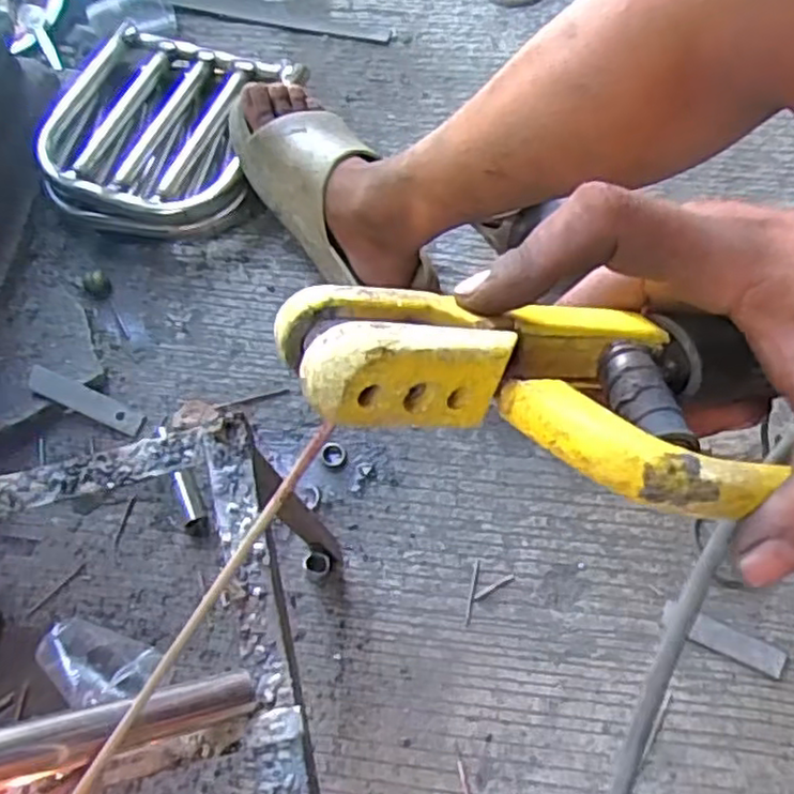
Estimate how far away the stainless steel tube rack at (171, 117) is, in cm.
81.4
